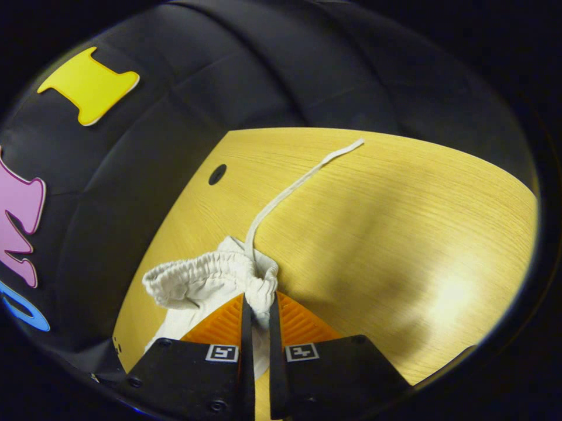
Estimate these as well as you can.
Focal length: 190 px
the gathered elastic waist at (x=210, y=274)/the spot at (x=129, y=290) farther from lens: The spot at (x=129, y=290)
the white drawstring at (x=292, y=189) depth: 8.3 in
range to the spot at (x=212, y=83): 14.0 in
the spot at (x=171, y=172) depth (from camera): 15.6 in
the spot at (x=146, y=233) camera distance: 15.5 in
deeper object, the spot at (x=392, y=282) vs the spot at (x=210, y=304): The spot at (x=210, y=304)
